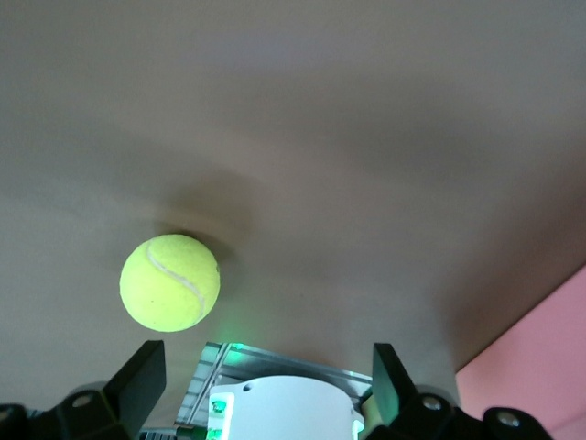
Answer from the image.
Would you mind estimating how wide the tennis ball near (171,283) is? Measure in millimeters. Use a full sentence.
Measured across, the tennis ball near (171,283) comes to 66 mm.

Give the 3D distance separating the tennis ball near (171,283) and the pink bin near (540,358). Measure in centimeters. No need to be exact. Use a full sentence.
The segment joining the tennis ball near (171,283) and the pink bin near (540,358) has a length of 28 cm.

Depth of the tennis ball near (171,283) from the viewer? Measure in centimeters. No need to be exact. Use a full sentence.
In this image, the depth of the tennis ball near (171,283) is roughly 23 cm.

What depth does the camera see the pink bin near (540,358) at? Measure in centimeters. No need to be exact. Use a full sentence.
Looking through the camera, the pink bin near (540,358) is about 28 cm away.

